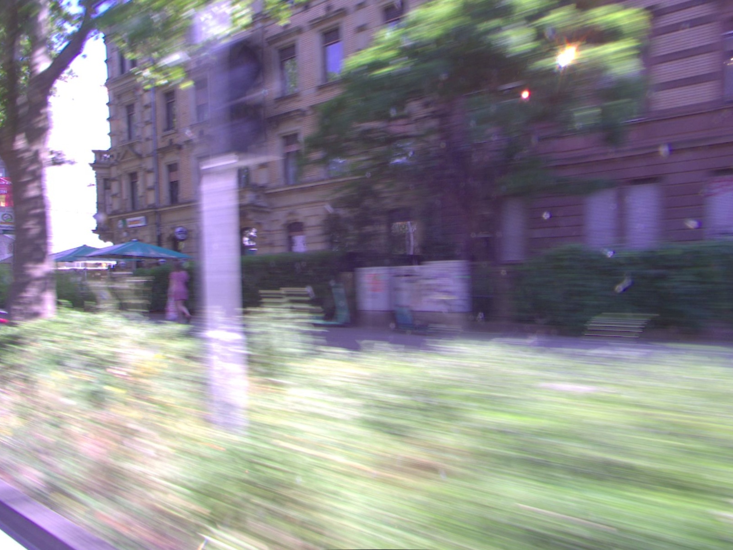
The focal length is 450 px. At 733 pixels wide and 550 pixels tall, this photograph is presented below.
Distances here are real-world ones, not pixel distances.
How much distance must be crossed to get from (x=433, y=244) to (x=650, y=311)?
25.0 feet

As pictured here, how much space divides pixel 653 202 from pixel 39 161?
49.0 feet

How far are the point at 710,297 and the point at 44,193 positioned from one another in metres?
11.3

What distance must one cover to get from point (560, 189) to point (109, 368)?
27.1 feet

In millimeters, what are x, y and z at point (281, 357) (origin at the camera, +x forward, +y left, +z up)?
(4599, 871, -808)

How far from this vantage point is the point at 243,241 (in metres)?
22.5

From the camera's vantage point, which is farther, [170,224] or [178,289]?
[170,224]

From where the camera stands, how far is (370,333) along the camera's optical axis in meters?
10.1

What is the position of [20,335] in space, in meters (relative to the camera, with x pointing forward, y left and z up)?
(6.36, 4.81, -0.81)

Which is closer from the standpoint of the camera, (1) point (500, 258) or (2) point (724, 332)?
(2) point (724, 332)

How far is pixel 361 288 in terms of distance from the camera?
12.8 meters

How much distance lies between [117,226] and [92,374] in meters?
25.8

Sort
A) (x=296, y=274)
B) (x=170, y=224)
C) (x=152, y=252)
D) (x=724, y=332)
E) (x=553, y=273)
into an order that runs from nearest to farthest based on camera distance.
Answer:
(x=724, y=332)
(x=553, y=273)
(x=296, y=274)
(x=152, y=252)
(x=170, y=224)

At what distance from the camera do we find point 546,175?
8.19 metres

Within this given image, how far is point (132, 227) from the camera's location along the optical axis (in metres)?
26.9

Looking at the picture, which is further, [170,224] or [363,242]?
[170,224]

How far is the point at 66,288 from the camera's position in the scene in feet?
64.7

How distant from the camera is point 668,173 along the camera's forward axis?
41.4 feet

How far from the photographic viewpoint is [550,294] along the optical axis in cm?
877

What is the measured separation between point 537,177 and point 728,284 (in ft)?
11.5

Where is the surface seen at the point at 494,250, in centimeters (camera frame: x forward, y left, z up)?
(1529, -437, 79)

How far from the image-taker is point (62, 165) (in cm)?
965

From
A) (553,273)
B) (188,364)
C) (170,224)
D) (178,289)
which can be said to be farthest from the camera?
(170,224)
